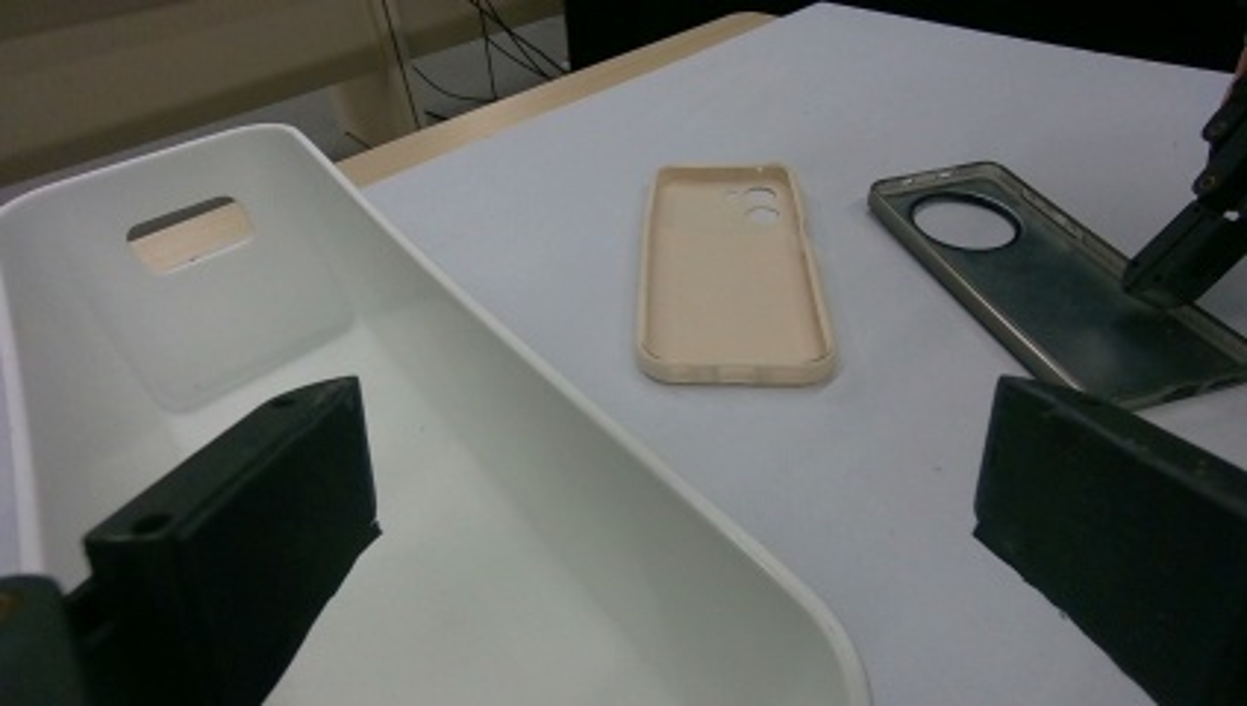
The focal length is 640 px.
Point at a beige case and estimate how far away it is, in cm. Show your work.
Location: (733, 327)
Edges: (642, 275), (819, 275)
Span in pixels = 819 − 642 = 177 px
Real span ≈ 8.4 cm
Distance = focal length × real span ÷ span in pixels = 640 × 8.4 ÷ 177 = 30.4 cm
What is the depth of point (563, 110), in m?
0.47
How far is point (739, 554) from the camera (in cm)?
10.6
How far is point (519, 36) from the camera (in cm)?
180.8
